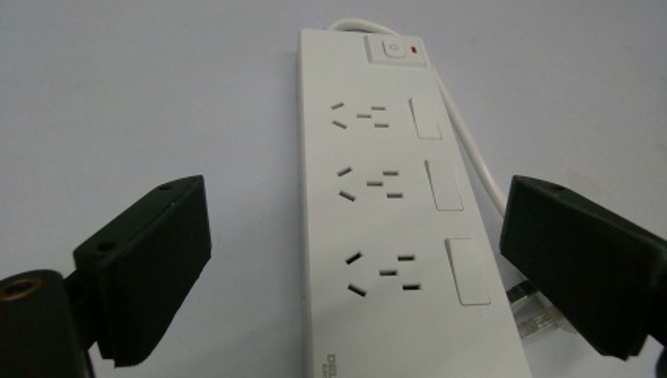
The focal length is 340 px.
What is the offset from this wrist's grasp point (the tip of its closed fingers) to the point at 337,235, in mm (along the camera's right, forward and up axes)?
(-8, 38, -18)

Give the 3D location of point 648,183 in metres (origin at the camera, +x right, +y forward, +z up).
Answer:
(0.207, 0.222, 0.004)

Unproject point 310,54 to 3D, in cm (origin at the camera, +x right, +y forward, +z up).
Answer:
(-1.4, 21.0, 8.3)

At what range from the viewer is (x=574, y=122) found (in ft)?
0.802

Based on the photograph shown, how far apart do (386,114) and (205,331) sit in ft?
0.461

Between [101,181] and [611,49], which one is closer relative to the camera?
[101,181]

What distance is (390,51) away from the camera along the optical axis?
217mm

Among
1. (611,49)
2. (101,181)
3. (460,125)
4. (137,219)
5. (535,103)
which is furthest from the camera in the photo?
(611,49)

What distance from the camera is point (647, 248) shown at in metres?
0.064

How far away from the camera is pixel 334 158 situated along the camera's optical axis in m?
0.171

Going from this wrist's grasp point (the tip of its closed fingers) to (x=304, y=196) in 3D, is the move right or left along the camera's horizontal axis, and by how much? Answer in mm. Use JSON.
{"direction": "left", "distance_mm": 24}

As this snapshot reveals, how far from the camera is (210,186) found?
0.598 feet

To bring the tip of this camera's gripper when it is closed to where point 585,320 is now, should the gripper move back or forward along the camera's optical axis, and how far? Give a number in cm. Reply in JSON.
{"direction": "back", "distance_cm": 3.7}

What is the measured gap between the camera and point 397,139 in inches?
7.17

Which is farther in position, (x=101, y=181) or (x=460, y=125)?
(x=460, y=125)

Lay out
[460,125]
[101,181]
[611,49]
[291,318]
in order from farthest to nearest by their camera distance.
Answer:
[611,49] → [460,125] → [101,181] → [291,318]

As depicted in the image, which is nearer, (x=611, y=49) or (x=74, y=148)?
(x=74, y=148)

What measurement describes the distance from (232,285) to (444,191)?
4.36 inches

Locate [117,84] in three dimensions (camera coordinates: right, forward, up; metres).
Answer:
(-0.135, 0.211, 0.065)

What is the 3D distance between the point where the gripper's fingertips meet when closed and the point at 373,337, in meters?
0.057

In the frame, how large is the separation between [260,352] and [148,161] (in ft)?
0.383

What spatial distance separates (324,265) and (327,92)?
102 millimetres

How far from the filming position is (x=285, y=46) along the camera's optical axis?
0.815 feet

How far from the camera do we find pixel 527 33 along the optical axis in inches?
11.68

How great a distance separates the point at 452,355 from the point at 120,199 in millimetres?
169

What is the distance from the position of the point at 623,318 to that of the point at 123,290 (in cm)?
9.7

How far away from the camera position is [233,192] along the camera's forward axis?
0.598ft
